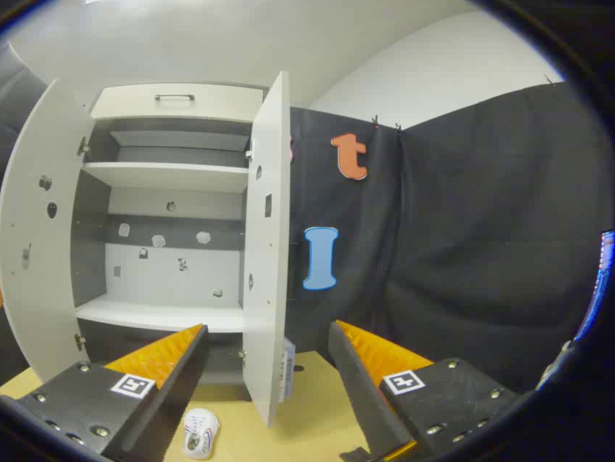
(1) In terms of depth, which comes first from the camera: the spot at (94,302) or the spot at (294,161)?
Solution: spot at (94,302)
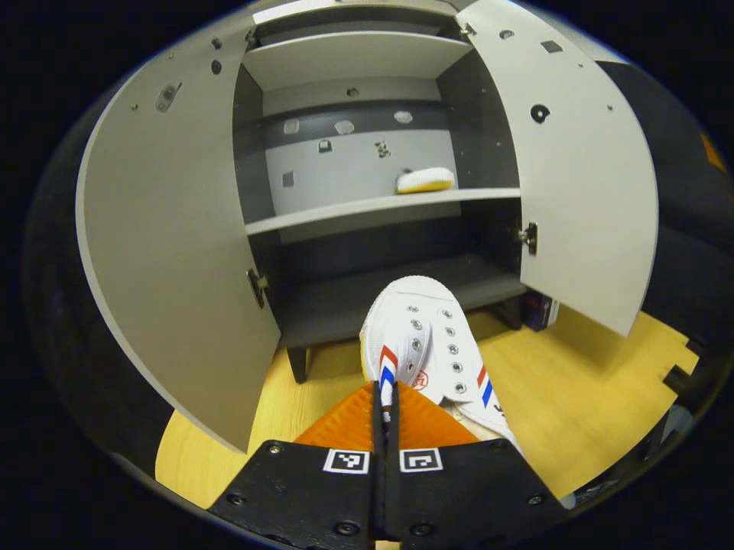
(2) In terms of depth, which comes first from the camera: the white canvas shoe at (424,344) or the wooden floor at (569,390)?
Solution: white canvas shoe
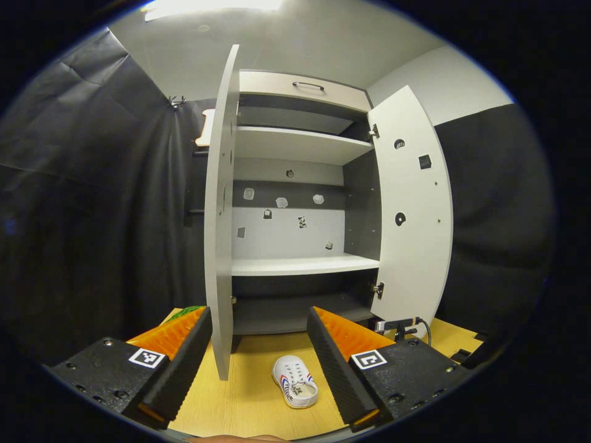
(3) In terms of depth, which comes first from the camera: the shoe cabinet at (298,196) or the spot at (219,242)?
Solution: spot at (219,242)
